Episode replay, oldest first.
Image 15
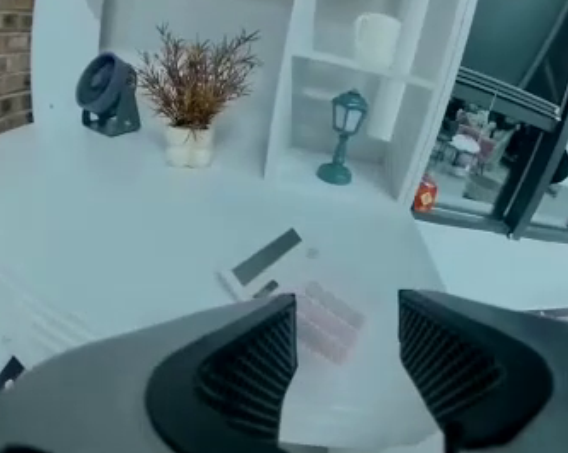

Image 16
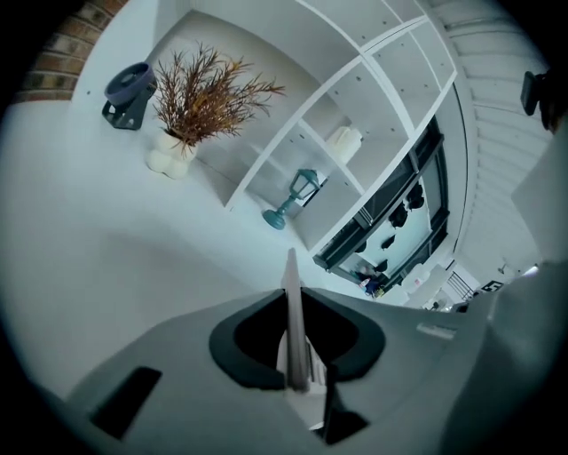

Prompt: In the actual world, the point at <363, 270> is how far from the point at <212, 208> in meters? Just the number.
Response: 2.349

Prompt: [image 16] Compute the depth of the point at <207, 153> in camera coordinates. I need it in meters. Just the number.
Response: 0.409

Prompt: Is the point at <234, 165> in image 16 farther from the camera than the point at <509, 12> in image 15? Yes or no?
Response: no

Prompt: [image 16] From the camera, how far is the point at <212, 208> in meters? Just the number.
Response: 0.254

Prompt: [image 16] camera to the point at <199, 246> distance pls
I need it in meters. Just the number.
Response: 0.172

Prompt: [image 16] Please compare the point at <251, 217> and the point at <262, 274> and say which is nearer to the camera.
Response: point at <262, 274>

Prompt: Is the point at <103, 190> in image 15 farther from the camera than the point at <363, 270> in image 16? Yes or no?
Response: no

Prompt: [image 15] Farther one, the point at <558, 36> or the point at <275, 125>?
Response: point at <558, 36>

